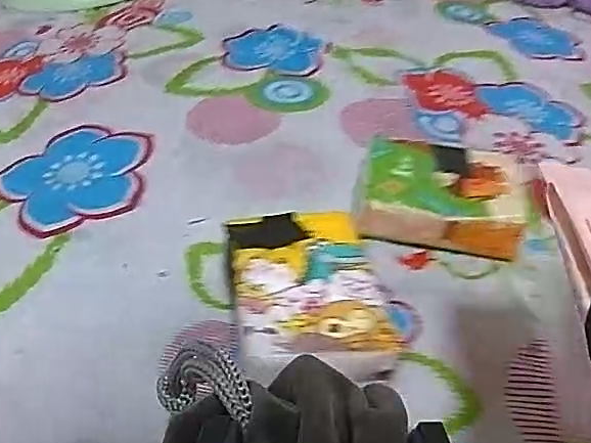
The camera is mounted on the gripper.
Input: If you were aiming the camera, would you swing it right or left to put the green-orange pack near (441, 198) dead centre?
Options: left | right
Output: right
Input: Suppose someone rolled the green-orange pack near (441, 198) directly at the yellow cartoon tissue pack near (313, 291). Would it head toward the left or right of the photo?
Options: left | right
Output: left
